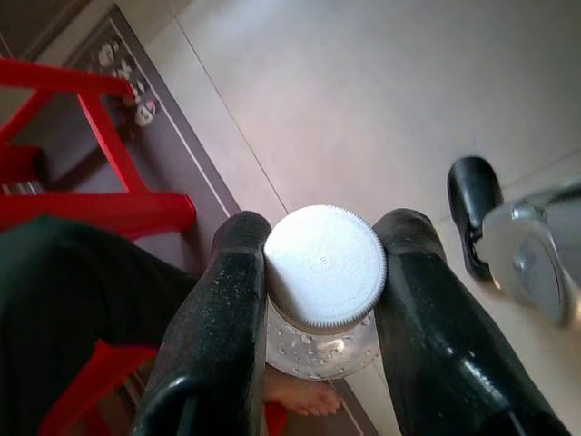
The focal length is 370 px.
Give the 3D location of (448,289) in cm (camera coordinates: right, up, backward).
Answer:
(2.8, -1.3, -6.5)

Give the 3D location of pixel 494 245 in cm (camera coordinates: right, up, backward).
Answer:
(20.0, -2.9, -35.8)

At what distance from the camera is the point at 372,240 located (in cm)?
8.0

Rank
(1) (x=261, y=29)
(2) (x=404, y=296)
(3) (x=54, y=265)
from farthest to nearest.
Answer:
(1) (x=261, y=29) → (3) (x=54, y=265) → (2) (x=404, y=296)

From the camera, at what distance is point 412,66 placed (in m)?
0.589

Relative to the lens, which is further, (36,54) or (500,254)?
(36,54)

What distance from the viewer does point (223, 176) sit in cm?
72.8

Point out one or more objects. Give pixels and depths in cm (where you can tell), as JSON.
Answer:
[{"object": "white ribbed lid", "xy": [324, 265], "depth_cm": 7.9}, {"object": "pale floor tiles", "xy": [364, 99], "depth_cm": 61.9}, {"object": "clear jar", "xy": [324, 341]}, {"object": "dark patterned mat", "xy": [159, 136], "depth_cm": 77.5}]

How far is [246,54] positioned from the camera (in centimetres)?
68.0

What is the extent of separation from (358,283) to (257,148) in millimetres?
637

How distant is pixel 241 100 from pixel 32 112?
1.407ft

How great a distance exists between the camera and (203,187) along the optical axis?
2.478 ft

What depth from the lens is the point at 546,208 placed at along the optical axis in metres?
0.257

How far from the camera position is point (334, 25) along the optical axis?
2.044 ft

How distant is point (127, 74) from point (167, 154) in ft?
0.642

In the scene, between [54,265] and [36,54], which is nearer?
[54,265]

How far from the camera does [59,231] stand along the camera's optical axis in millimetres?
357

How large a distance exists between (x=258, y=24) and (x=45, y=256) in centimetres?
53.6
